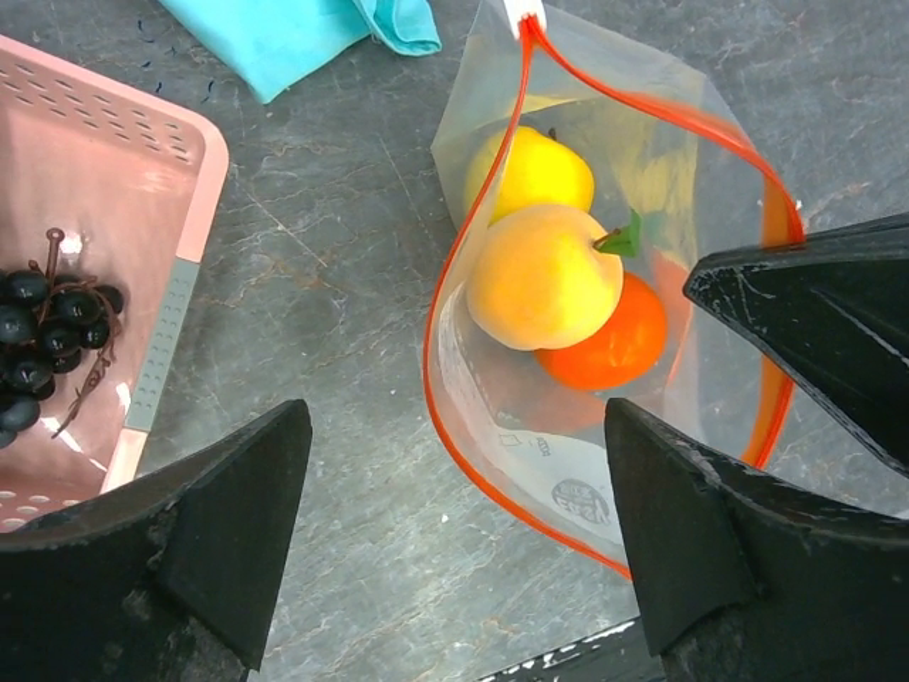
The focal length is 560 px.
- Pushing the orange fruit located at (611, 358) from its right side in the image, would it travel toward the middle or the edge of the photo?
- The middle
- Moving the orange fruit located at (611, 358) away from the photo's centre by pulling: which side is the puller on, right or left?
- Right
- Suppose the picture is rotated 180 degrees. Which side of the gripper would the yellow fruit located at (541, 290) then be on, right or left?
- Left
